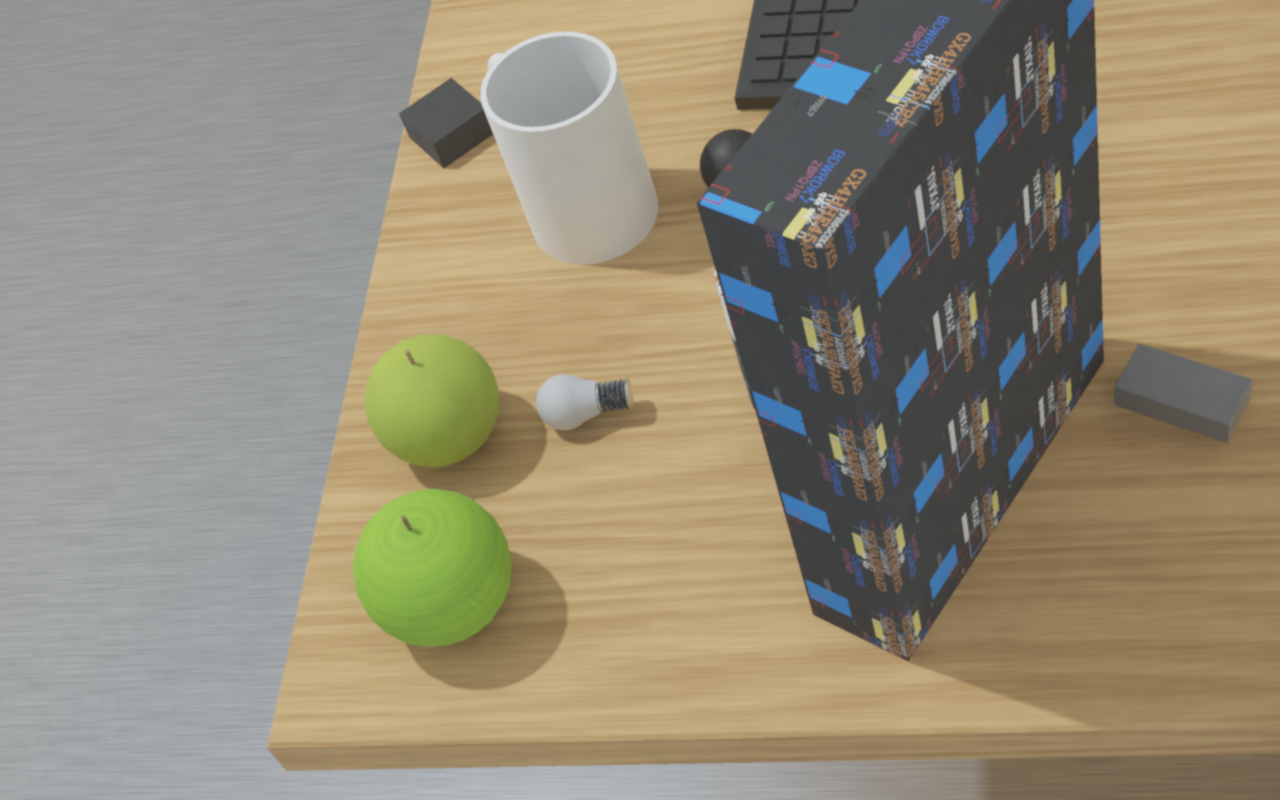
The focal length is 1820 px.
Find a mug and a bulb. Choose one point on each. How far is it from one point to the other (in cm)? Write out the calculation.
Mug: pixel (576, 159), depth ~ 96.7 cm
Bulb: pixel (580, 400), depth ~ 94.4 cm
Gap across the image ~ 12.8 cm
Depth gap = 96.7 - 94.4 = 2.3 cm
Straight-line distance = sqrt(gap across the image**2 + depth gap**2) = sqrt(12.8**2 + 2.3**2) = 13.0 cm
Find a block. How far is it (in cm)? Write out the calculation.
Position in the image: (446, 122)
Edge pixels: (427, 94), (467, 151)
Size in pixels = sqrt((467 - 427)**2 + (151 - 94)**2) = 70 px
Actual size ~ 4.5 cm
Depth = focal length * actual size / size in pixels = 1820 * 4.5 / 70 = 117.0 cm
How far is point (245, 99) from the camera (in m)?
2.371
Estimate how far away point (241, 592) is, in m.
1.897
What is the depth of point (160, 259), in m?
2.225
